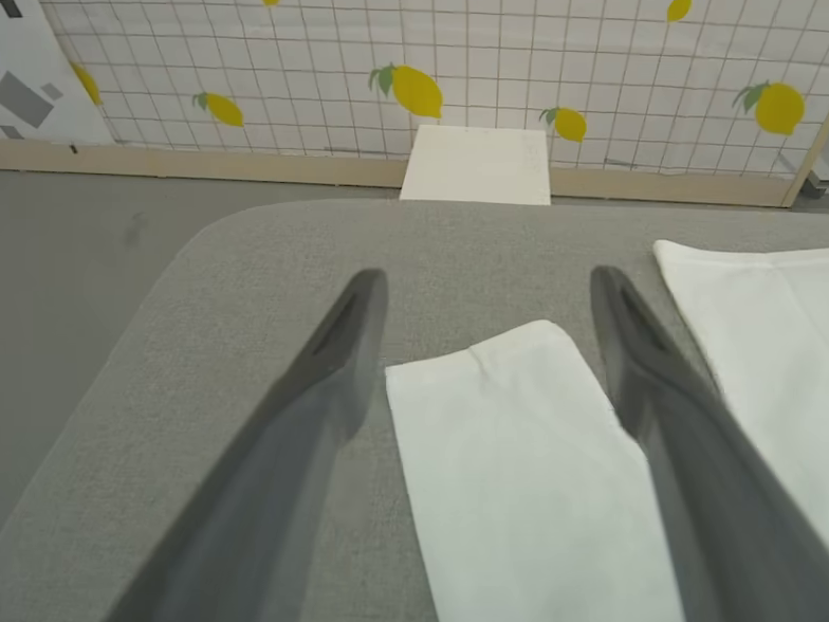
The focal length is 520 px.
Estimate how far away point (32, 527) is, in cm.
24.5
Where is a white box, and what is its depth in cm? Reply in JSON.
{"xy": [476, 166], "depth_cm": 81.6}
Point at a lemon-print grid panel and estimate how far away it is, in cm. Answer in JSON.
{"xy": [482, 12], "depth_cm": 76.1}
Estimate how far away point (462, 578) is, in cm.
22.0
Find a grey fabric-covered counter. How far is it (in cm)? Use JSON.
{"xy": [217, 328], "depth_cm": 32.9}
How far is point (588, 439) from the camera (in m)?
0.261
